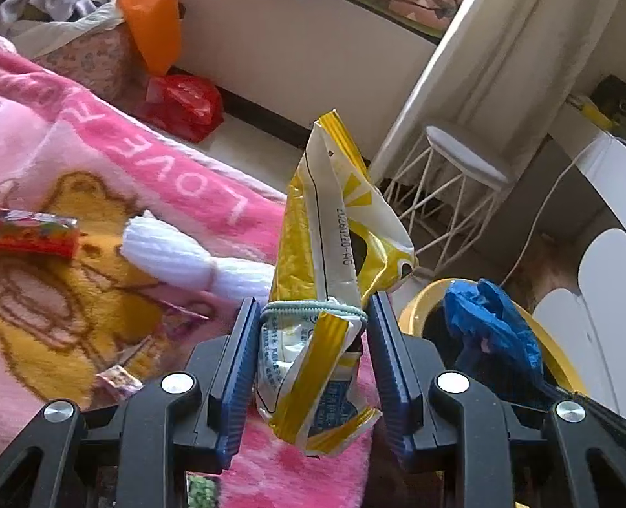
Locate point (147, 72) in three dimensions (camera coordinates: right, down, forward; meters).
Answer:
(-0.647, -0.691, 1.332)

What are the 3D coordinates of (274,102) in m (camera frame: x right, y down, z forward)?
(-0.158, -0.620, 1.546)

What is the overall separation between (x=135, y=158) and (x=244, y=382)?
337 millimetres

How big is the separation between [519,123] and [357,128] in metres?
0.638

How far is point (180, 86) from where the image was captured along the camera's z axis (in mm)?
1362

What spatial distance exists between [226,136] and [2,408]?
1.449 metres

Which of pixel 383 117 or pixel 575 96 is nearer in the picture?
pixel 575 96

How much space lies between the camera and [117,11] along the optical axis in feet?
3.440

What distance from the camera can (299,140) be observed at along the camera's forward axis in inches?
63.74

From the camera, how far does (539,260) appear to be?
117.0cm

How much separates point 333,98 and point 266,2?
471 millimetres

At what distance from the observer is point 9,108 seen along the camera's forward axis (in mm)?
321

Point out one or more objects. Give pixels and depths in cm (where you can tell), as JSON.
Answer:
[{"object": "red bag", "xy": [180, 105], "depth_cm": 132.9}, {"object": "orange bag", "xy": [154, 4], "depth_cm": 111.9}, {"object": "white ribbed roll", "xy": [180, 256], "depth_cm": 27.2}, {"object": "white wire stool", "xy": [458, 185]}, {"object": "glove", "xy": [491, 328], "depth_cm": 17.2}, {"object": "red candy tube", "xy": [22, 234], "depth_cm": 23.1}]

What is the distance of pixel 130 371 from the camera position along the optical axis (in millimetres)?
224

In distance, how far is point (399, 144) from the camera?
1250 mm

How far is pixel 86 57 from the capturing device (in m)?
1.060

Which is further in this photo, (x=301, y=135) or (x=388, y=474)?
(x=301, y=135)

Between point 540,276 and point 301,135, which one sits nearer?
point 540,276
